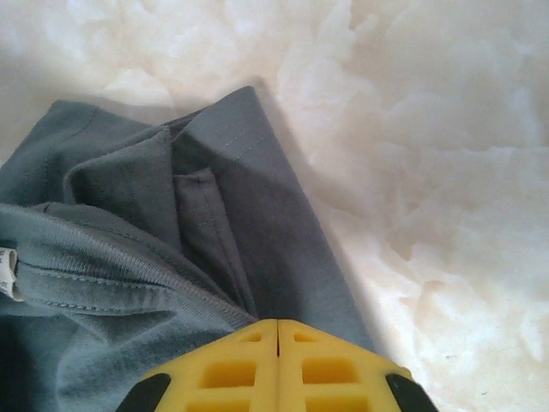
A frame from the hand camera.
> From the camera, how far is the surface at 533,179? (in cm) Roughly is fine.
14 cm
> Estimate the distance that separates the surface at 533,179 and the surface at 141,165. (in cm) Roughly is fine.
16 cm
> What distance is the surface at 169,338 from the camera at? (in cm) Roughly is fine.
12 cm
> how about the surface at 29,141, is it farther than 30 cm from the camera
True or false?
false
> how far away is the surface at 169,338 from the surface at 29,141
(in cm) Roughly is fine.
10 cm
